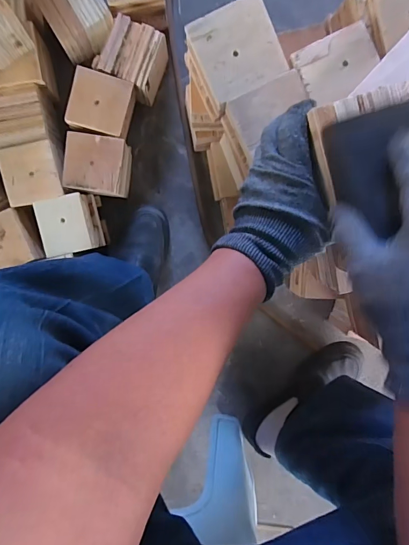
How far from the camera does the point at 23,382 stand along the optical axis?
0.734 ft

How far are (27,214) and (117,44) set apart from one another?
314 mm

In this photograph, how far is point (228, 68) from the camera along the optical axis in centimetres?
41.2

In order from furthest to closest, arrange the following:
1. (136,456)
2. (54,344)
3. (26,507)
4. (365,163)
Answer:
(365,163), (54,344), (136,456), (26,507)

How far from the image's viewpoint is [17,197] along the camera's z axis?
1.950 feet

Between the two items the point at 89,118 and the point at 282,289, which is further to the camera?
the point at 282,289

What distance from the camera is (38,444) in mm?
188

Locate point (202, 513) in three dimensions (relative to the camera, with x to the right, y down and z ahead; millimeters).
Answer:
(-3, 342, 531)

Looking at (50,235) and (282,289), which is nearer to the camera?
(50,235)

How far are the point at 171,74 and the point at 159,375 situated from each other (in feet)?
2.021

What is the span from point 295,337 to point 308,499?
0.331m

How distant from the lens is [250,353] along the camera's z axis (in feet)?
2.399

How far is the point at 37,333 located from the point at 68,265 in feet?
0.578

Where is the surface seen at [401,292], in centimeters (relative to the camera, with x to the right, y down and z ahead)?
(13.7, 1.3, 25.4)

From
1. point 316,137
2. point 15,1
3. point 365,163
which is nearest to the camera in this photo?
point 365,163

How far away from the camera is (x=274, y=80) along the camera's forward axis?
41.1 cm

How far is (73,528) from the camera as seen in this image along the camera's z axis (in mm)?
171

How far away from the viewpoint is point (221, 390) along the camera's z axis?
0.734m

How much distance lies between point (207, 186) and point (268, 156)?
1.094ft

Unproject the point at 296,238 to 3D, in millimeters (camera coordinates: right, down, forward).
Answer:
(84, -31, 335)

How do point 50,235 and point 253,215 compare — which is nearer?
point 253,215

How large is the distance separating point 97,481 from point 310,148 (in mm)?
307

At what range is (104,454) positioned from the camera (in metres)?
0.200
